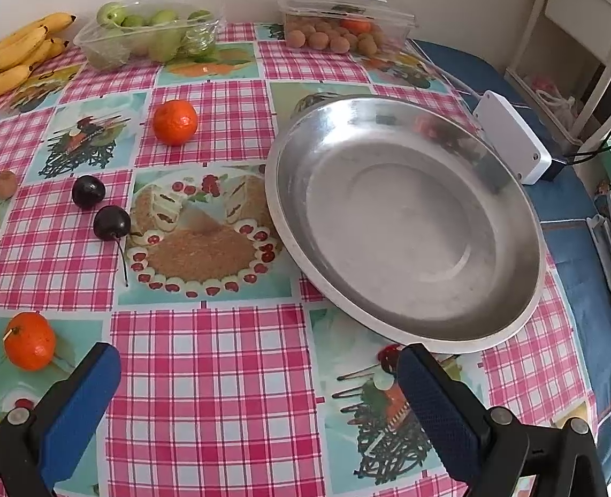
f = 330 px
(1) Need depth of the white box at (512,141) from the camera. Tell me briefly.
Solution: 30.3 centimetres.
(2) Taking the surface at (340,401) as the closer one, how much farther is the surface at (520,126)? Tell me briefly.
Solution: By about 11.3 centimetres.
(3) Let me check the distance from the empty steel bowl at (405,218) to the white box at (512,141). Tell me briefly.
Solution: Approximately 19.1 centimetres.
